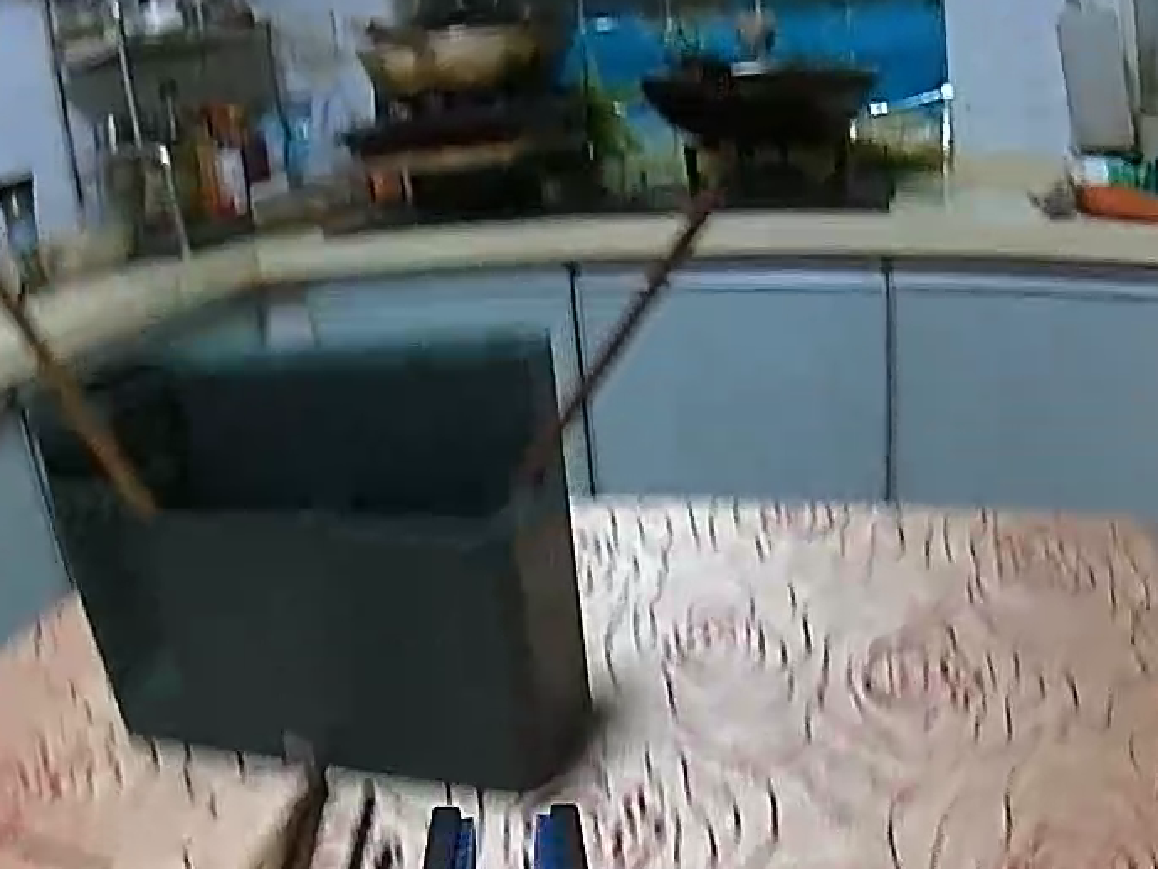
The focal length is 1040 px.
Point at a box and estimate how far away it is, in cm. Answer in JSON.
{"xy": [343, 614], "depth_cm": 37.5}
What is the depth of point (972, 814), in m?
0.344
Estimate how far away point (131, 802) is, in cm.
41.5
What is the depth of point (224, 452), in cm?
41.2
